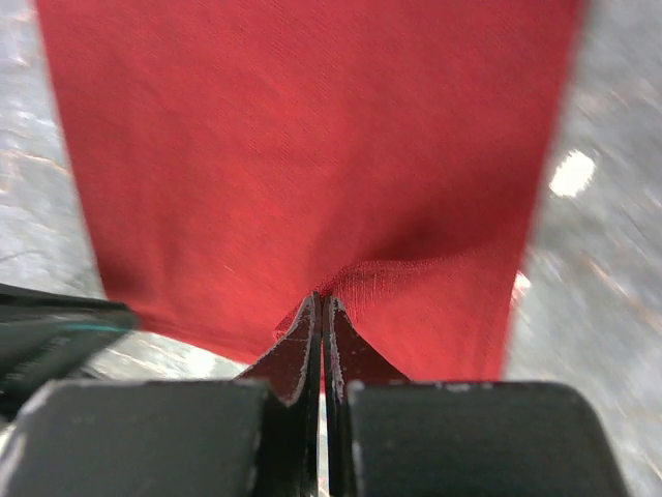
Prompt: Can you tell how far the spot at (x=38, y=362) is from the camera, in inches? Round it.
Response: 9 in

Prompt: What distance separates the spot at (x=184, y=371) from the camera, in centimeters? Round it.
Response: 30 cm

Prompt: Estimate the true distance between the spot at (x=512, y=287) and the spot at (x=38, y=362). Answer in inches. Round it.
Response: 10 in

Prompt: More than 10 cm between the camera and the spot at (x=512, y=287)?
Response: yes

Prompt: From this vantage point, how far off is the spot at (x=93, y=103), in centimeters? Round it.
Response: 24 cm

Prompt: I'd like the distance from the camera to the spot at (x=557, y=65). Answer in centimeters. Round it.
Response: 14 cm

